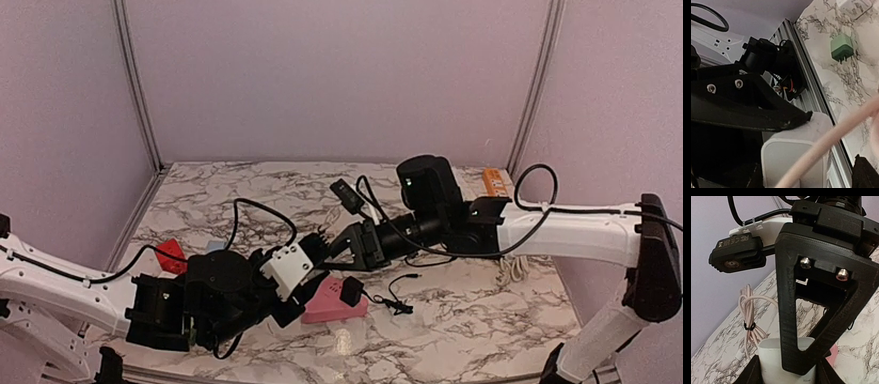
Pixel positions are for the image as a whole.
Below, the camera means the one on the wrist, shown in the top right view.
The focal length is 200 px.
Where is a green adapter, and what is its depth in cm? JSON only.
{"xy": [842, 46], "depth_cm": 38.6}
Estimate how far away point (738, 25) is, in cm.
67.9
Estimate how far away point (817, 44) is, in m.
0.498
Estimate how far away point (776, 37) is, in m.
0.703
